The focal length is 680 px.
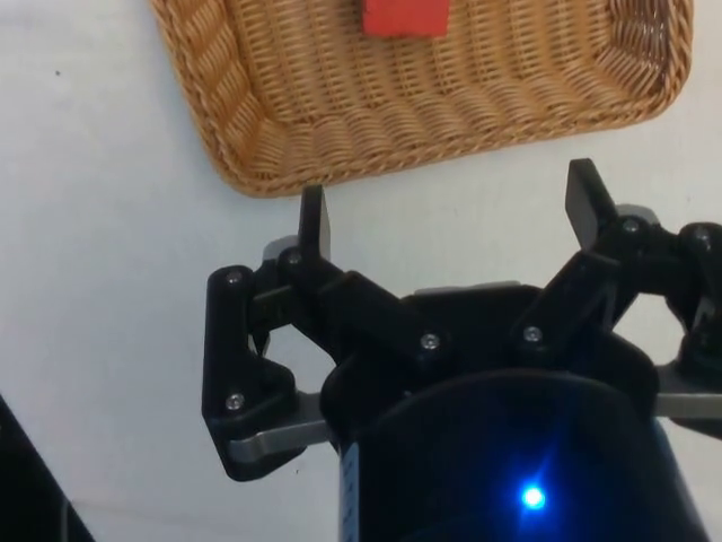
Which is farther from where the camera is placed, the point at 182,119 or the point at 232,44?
the point at 182,119

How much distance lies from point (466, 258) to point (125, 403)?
1.094 feet

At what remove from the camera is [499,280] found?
0.557 m

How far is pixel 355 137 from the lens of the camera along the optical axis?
45.2 cm

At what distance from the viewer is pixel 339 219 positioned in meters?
0.529

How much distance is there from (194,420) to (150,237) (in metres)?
0.191

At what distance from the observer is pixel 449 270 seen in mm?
554

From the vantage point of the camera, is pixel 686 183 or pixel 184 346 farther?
pixel 184 346

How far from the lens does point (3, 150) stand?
498 mm

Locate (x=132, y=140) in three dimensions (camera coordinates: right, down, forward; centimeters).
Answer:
(-16.6, -10.2, 49.5)

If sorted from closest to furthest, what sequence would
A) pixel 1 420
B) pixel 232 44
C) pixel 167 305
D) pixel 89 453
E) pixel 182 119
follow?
pixel 232 44 < pixel 182 119 < pixel 167 305 < pixel 89 453 < pixel 1 420

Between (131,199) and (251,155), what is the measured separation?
124 mm

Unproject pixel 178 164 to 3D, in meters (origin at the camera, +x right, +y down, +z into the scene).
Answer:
(-0.135, -0.087, 0.505)

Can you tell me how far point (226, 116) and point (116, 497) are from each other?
0.435 m

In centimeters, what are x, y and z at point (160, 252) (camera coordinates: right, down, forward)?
(-16.0, -2.5, 54.3)

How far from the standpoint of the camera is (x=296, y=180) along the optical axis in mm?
439

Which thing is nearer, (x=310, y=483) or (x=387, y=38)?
(x=387, y=38)

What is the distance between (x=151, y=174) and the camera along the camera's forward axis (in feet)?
1.669

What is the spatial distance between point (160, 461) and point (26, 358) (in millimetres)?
158

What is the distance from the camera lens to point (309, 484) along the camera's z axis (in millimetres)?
683

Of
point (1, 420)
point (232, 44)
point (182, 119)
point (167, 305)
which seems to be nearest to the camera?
point (232, 44)

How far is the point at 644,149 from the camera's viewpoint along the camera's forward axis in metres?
0.503

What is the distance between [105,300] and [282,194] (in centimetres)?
21.2
